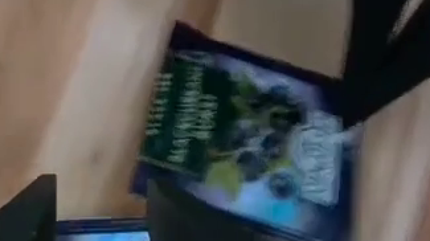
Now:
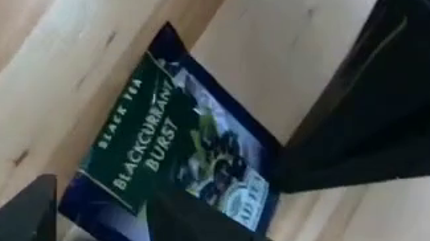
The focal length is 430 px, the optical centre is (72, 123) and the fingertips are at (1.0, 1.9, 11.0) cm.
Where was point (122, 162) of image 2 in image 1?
[172, 140]
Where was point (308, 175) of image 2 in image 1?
[370, 95]
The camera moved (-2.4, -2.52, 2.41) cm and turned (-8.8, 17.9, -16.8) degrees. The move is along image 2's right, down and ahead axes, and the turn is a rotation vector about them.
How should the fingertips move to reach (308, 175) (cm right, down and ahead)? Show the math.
Same point in image 1: (370, 95)
Lens distortion: small
With the camera's turn undone = (370, 95) rotated by (8.8, -17.9, 16.8) degrees = (210, 95)
Shift in x = 210 - 308 = -98 px
Pixels from centre = 210 - 72 = 138 px
Depth = (focal length × move right - pixels from centre × move ahead) / shift = (430 × (-2.4) - 138 × 2.41) / (-98) = (-1032 - 332.58) / (-98) = -1364.58 / (-98) = 13.9 cm
Right of the camera = (x - centre x) × depth / focal length = (308 - 72) × 13.9 / 430 = 7.6 cm
Down from the camera = (y - centre y) × depth / focal length = (175 - 123) × 13.9 / 430 = 1.7 cm
Offset = (right, down, depth) - fingertips = (7.6, 1.7, 13.9) - (1.0, 1.9, 11.0) = (6.6, -0.2, 2.9) cm
Would closing now pinch that exact spot? no
